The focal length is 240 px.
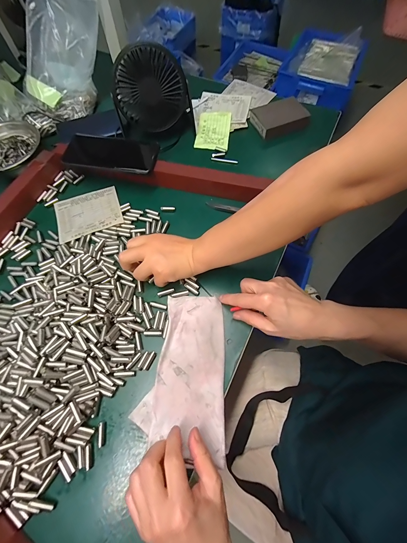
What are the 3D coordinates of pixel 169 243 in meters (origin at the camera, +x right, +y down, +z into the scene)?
(-0.048, -0.039, 0.335)

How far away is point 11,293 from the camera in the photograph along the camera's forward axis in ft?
1.20

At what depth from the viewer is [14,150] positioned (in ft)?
1.43

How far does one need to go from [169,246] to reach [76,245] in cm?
17.0

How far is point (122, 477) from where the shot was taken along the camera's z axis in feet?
0.89

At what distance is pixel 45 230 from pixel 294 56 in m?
1.31

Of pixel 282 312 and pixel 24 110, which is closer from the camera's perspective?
pixel 282 312

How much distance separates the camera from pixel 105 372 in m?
0.30

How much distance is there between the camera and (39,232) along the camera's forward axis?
412mm

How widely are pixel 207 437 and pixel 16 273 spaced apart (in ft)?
1.21

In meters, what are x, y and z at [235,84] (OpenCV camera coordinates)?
(0.073, -0.425, 0.551)

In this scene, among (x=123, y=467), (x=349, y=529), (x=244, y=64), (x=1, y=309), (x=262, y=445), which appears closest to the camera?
(x=349, y=529)

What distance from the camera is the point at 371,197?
20.3 centimetres

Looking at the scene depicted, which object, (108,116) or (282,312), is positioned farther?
(108,116)

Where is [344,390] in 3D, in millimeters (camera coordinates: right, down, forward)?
(202, 170, 346)

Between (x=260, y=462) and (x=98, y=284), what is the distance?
0.40 metres

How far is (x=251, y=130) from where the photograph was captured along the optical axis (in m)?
0.50

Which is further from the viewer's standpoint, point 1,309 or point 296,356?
point 296,356

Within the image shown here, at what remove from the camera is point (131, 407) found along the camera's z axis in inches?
11.95

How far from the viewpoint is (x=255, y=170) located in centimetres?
53.7

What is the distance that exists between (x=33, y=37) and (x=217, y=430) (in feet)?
2.36

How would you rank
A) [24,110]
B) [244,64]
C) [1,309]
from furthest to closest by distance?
1. [244,64]
2. [24,110]
3. [1,309]

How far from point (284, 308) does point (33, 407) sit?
0.31 m
